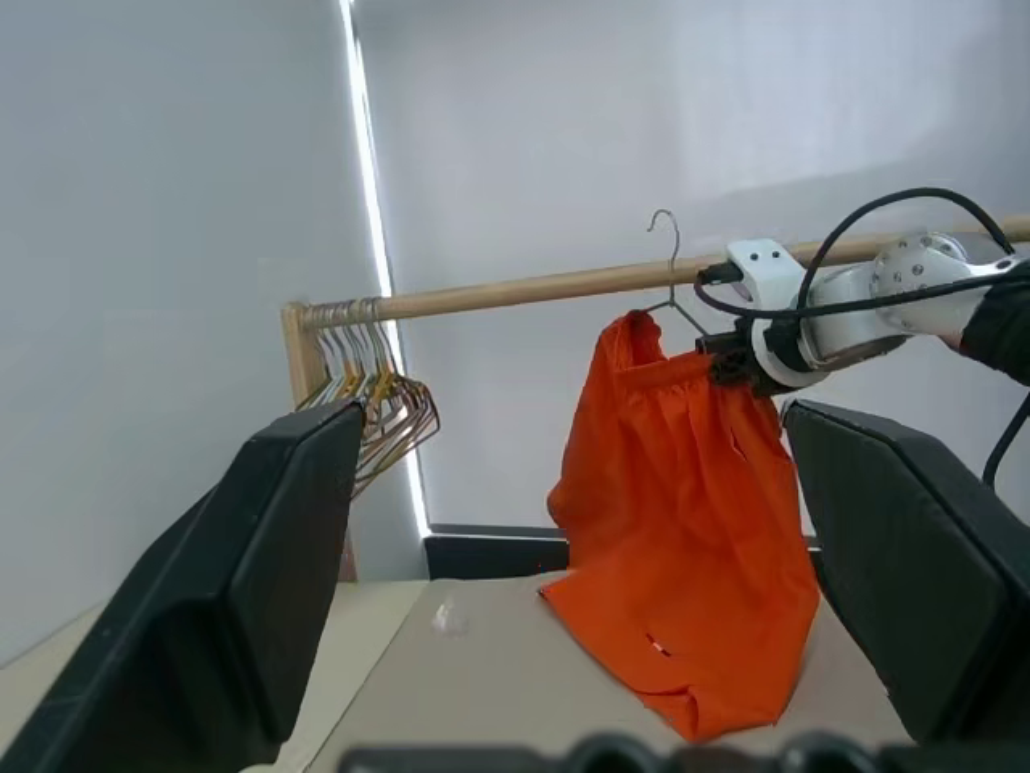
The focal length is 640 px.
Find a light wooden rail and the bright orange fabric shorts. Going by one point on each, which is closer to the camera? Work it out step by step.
Light wooden rail: pixel (530, 293), depth ≈ 70.6 cm
Bright orange fabric shorts: pixel (684, 517), depth ≈ 57.3 cm
Comparison: 57.3 < 70.6
Closer: bright orange fabric shorts
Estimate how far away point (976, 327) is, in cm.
34.0
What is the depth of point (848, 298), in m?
0.392
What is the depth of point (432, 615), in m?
0.625
